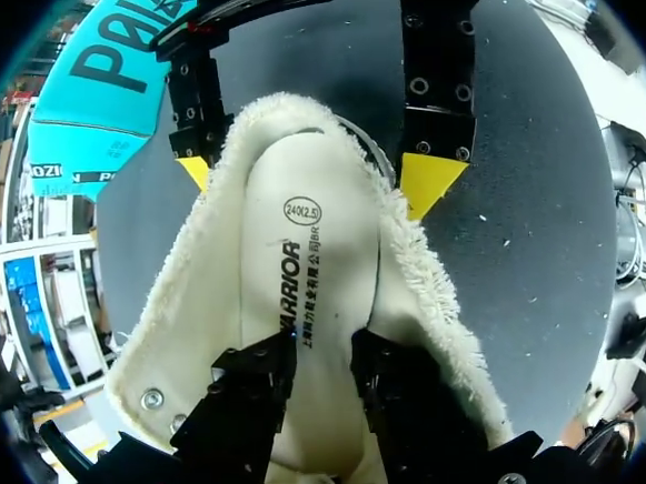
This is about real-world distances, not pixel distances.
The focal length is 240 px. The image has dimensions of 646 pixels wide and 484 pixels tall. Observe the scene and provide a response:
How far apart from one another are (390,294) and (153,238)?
217 mm

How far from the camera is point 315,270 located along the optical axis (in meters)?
0.10

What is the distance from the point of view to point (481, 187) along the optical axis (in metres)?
0.09

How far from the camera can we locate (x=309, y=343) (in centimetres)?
10.0

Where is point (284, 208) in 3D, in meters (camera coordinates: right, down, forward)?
(-0.017, -0.015, 0.099)

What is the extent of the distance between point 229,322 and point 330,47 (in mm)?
165

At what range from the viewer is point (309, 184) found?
0.313 ft

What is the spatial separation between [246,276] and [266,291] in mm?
12

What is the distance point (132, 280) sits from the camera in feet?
0.72

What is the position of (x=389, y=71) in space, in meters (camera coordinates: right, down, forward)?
(0.035, -0.091, 0.097)

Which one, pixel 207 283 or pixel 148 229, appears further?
pixel 148 229

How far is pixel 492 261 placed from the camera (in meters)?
0.09

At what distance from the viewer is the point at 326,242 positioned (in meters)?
0.10

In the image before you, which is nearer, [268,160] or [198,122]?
[198,122]

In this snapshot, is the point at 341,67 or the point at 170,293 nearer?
the point at 170,293

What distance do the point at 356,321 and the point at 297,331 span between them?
0.03m

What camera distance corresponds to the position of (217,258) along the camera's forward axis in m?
0.09

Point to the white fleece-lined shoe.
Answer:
(185, 309)
